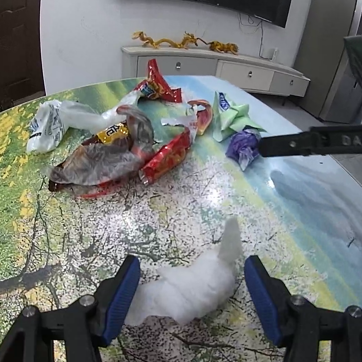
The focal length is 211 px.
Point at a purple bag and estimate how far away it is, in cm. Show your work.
Pixel: (242, 145)
Edge pixels: (232, 134), (256, 156)
Size in the image = sqrt((256 - 232)^2 + (156 - 134)^2) = 33 px
Actual size ≈ 3.5 cm
Depth = focal length * actual size / size in the image = 211 * 3.5 / 33 = 22.4 cm
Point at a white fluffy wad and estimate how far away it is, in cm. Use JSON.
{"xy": [189, 292], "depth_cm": 10.8}
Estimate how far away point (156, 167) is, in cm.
16.3
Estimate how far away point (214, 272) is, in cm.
11.5
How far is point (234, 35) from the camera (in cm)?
136.5
